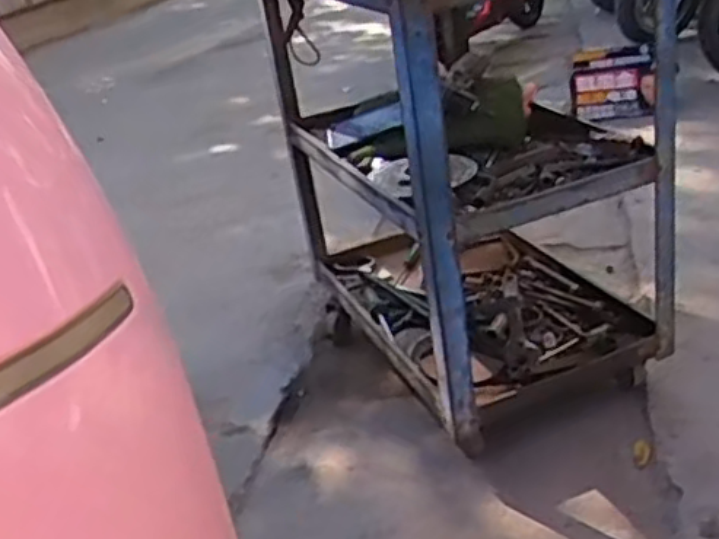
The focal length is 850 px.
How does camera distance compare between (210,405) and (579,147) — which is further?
(210,405)

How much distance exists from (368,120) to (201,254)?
699mm

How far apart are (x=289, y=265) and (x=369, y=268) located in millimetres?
376

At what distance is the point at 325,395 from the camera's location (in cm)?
149.6

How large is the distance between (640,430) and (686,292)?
42.0cm

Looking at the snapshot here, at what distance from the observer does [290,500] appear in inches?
50.29

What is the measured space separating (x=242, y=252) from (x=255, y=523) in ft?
3.02

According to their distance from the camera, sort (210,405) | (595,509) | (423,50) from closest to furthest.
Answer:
(423,50), (595,509), (210,405)

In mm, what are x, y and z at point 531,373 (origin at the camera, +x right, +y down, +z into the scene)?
(263, 159, 1290)

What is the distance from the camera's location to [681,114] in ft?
8.47

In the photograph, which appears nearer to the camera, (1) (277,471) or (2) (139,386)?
(2) (139,386)

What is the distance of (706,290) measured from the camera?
154.4cm

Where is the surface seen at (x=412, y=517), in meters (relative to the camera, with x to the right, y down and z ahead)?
(0.074, 0.349, 1.202)

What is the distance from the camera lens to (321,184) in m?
1.87

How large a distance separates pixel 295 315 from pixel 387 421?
0.44 meters

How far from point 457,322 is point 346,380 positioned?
0.44m

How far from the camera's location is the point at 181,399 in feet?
1.31

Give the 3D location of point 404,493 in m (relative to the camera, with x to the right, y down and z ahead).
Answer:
(0.066, 0.326, 1.248)

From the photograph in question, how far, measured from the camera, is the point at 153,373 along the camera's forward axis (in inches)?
15.43

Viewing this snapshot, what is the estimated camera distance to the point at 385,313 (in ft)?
4.94

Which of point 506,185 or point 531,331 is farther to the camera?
point 531,331

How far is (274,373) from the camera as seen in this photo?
5.217 feet

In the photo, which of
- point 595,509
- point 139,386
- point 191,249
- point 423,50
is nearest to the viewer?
point 139,386
